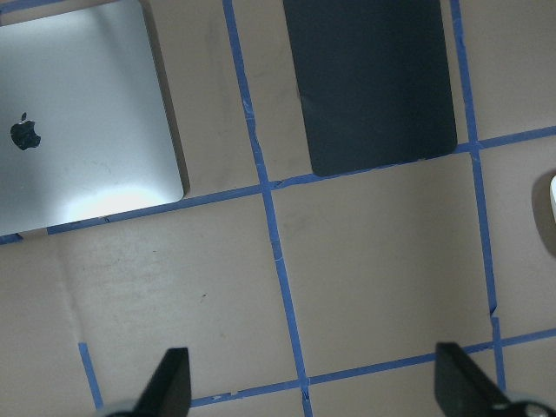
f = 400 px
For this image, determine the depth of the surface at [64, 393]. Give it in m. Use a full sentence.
The camera sees the surface at [64, 393] at a depth of 0.483 m.
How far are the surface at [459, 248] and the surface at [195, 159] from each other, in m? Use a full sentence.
The distance of the surface at [459, 248] from the surface at [195, 159] is about 0.317 m.
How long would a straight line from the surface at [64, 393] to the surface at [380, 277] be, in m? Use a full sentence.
distance from the surface at [64, 393] to the surface at [380, 277] is roughly 0.401 m
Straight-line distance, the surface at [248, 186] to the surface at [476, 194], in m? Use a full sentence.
A straight line from the surface at [248, 186] to the surface at [476, 194] would be 0.260 m long.
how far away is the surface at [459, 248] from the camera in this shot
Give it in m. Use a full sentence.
The distance from the camera to the surface at [459, 248] is 0.468 m.
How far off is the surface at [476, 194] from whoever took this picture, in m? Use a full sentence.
Measured from the camera, the surface at [476, 194] is 0.460 m away.
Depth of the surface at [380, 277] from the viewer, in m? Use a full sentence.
The distance between the camera and the surface at [380, 277] comes out to 0.471 m.
